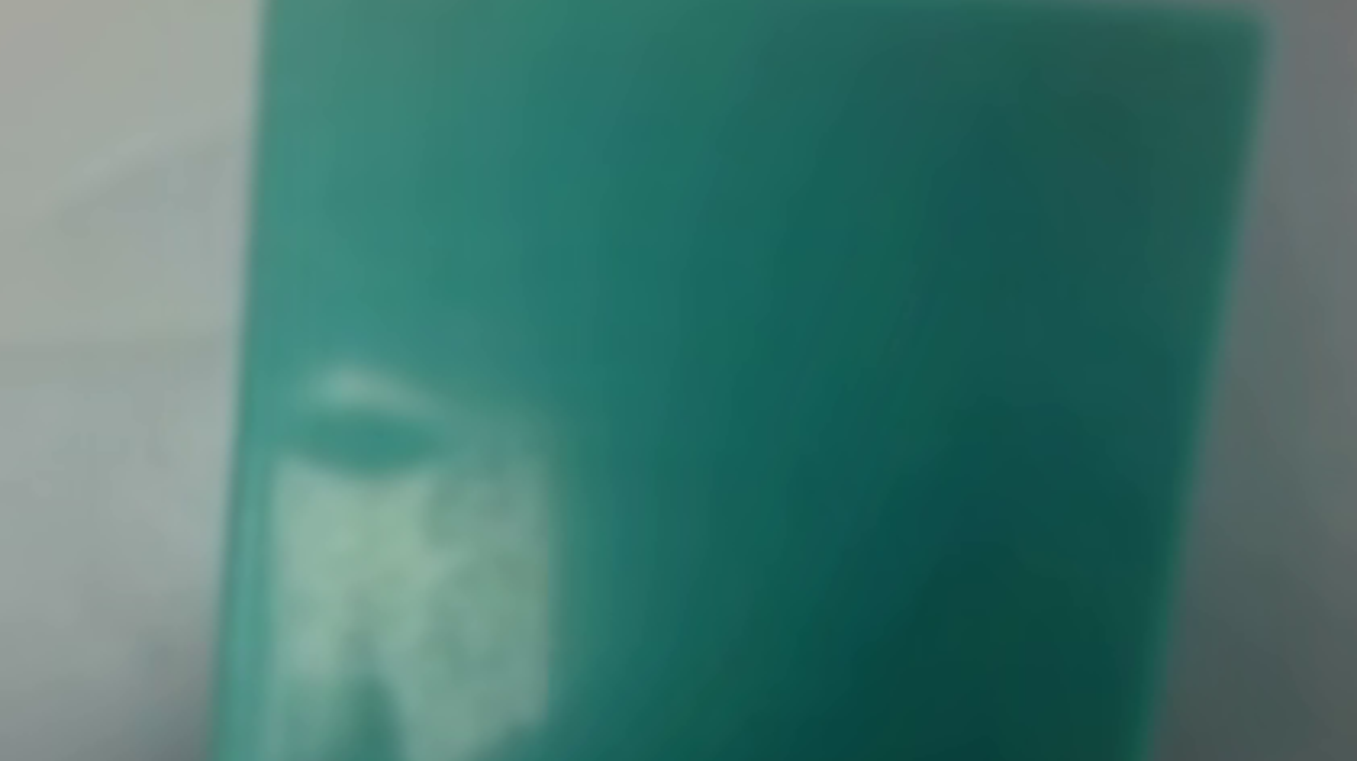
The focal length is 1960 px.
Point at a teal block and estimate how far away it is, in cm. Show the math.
Location: (723, 382)
Endpoints: (244, 396), (1184, 492)
Span in pixels = sqrt((1184 - 244)^2 + (492 - 396)^2) = 945 px
Physical span ≈ 4.0 cm
Distance from the camera = focal length * physical span / span in pixels = 1960 * 4.0 / 945 = 8.3 cm
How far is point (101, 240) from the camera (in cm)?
12.2
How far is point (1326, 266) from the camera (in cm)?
11.2
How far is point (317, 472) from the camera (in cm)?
8.5
